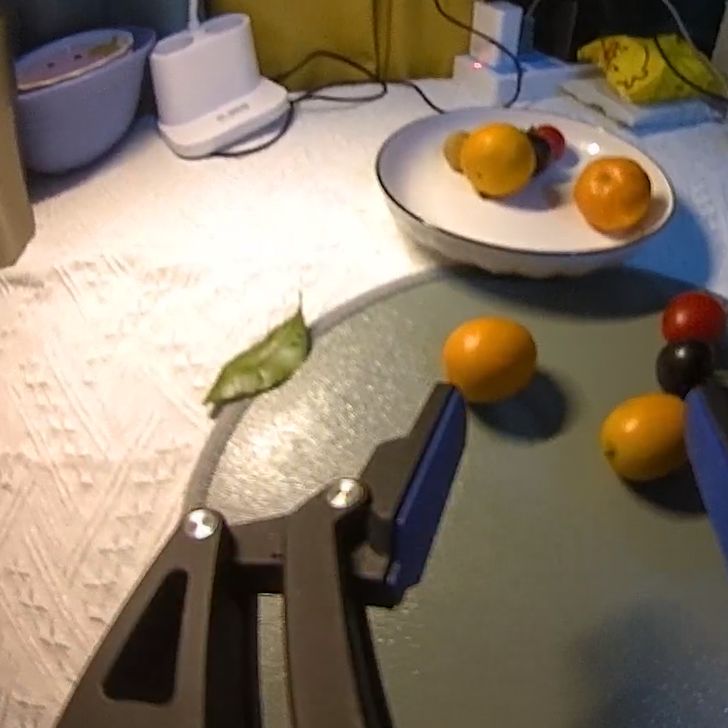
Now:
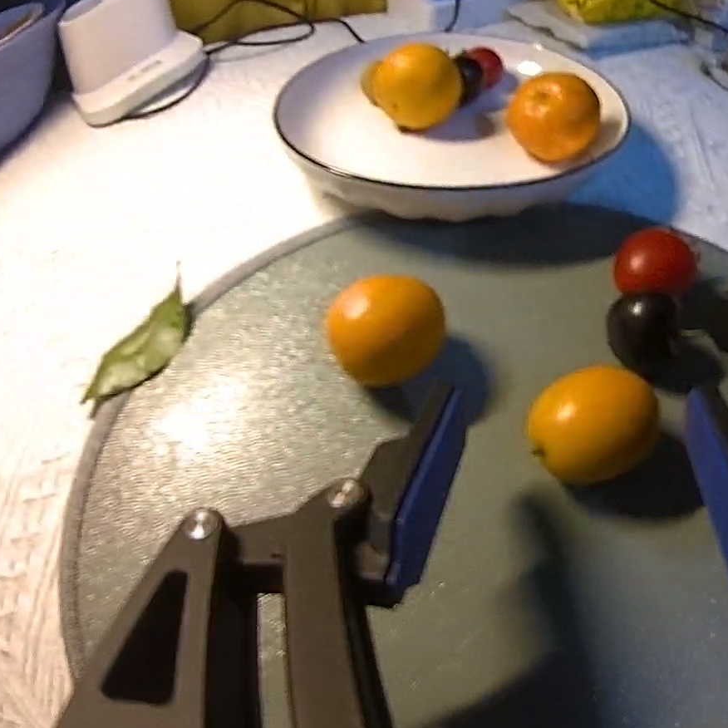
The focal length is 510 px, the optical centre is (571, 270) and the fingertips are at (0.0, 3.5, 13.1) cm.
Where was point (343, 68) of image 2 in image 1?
[429, 135]
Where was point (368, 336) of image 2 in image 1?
[481, 363]
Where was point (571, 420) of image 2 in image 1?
[634, 430]
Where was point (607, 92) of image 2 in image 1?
[655, 174]
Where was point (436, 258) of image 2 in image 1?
[519, 307]
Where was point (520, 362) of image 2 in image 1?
[590, 391]
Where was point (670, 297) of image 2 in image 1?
[706, 345]
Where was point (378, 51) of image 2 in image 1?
[459, 123]
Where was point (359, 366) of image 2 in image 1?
[470, 387]
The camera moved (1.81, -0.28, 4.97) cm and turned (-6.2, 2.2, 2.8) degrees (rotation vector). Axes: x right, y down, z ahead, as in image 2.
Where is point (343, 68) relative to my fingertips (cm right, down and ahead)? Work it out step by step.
Same point in image 1: (429, 135)
Lens distortion: too large to triangulate
Depth ≈ 25.4 cm
Right of the camera ≈ -13.0 cm
Down from the camera ≈ -11.6 cm
From the fingertips = (right, down, depth) - fingertips = (-13.0, -11.6, 25.4) - (0.0, 3.5, 13.1) = (-13.0, -15.1, 12.3) cm
Would closing now pinch that exact spot? no
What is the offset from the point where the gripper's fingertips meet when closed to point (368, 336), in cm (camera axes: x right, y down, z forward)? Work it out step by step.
Same point in image 1: (481, 363)
Lens distortion: too large to triangulate
Depth ≈ 13.3 cm
Right of the camera ≈ -5.6 cm
Down from the camera ≈ 1.8 cm
From the fingertips = (right, down, depth) - fingertips = (-5.6, 1.8, 13.3) - (0.0, 3.5, 13.1) = (-5.6, -1.7, 0.2) cm
Would closing now pinch that exact spot? no
